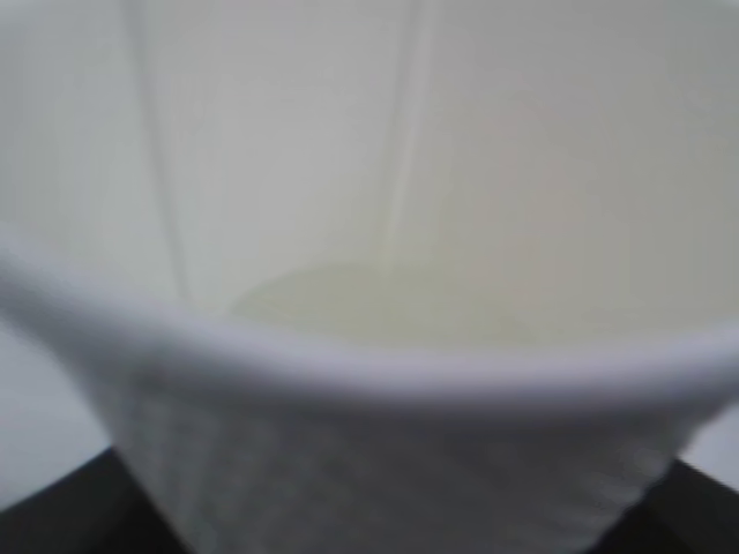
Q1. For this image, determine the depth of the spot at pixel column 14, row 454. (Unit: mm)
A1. about 195 mm

